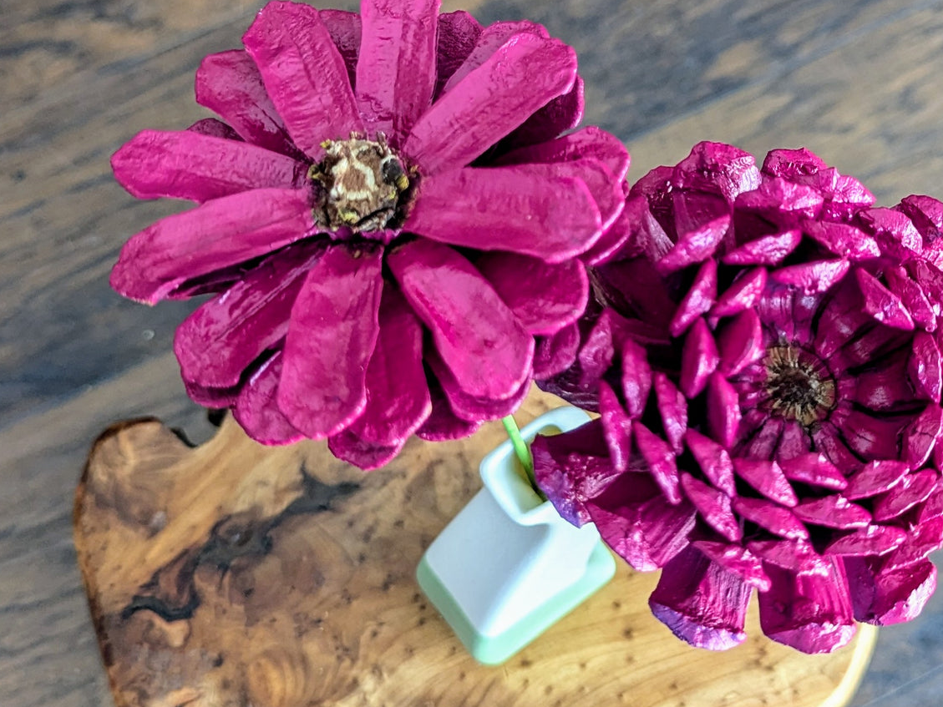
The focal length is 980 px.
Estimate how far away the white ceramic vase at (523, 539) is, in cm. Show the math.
Edge pixels: (581, 410), (481, 662)
Real span ≈ 13.0 cm
Span in pixels = √((581 − 481)² + (662 − 410)²) = 271 px
Distance from the camera = focal length × real span / span in pixels = 980 × 13.0 / 271 = 47.0 cm
